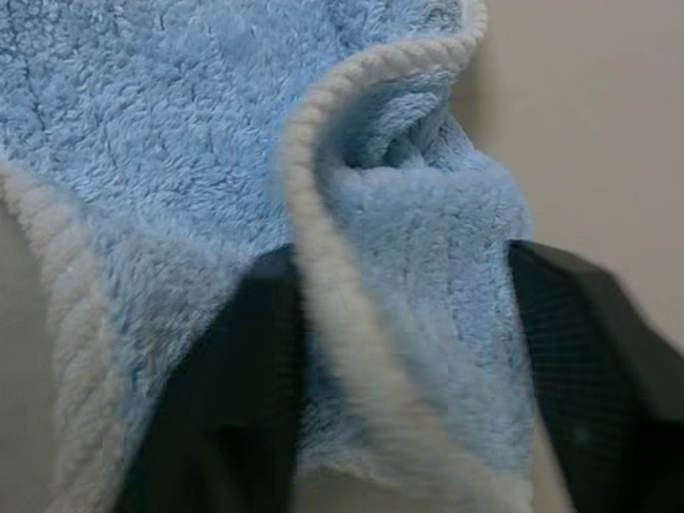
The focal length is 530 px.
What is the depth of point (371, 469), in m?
0.081
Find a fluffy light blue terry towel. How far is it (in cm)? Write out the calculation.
Location: (194, 74)
Edge pixels: (7, 201), (523, 200)
Size in pixels = √((523 - 7)² + (201 - 200)²) = 516 px
True size ≈ 10.0 cm
Depth = focal length × true size / size in pixels = 530 × 10.0 / 516 = 10.3 cm
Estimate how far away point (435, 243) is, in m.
0.101
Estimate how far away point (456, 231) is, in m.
0.104
